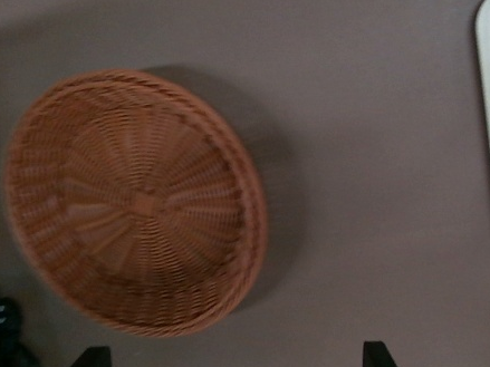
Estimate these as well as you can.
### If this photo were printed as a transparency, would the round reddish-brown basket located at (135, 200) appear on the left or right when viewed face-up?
left

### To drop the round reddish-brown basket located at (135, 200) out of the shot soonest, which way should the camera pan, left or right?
right

